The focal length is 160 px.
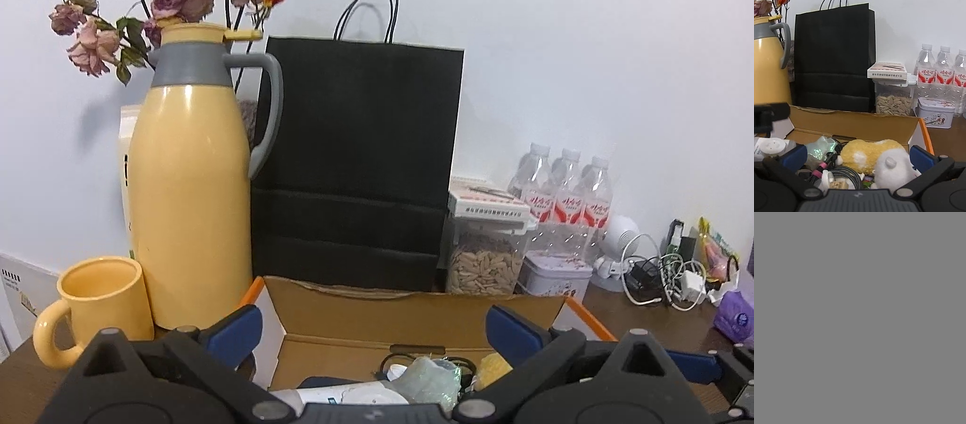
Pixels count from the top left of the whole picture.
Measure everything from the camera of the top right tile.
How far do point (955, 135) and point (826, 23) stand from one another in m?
0.481

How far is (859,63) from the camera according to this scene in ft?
1.372

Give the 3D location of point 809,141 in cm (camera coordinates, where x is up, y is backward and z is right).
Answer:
(-8.2, -34.5, -11.6)

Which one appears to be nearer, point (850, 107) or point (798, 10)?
point (850, 107)

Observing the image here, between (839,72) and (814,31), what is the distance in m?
0.156

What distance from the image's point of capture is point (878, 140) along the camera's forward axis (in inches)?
13.46

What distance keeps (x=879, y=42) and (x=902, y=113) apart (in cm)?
24.9

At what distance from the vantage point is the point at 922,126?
27.1 cm

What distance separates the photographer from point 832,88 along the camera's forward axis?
1.536 ft

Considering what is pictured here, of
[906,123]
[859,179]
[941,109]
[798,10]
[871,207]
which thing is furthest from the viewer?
[798,10]

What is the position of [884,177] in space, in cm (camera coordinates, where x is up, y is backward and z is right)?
(-8.0, -16.2, 2.8)

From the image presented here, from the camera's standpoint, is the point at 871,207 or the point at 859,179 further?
the point at 859,179

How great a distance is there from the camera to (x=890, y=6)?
440 millimetres

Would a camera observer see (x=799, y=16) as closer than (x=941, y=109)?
No

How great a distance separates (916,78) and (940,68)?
0.113 meters

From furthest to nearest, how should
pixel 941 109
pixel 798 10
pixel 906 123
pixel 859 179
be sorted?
pixel 798 10 → pixel 941 109 → pixel 906 123 → pixel 859 179

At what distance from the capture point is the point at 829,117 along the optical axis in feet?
1.147

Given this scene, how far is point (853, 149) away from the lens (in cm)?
23.0

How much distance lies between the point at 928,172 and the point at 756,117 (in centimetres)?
12.5

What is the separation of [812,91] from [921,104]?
0.331 m

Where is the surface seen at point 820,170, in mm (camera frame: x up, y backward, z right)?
(-94, -212, -57)

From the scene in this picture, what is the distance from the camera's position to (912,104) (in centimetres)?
45.7

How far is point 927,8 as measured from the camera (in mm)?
410
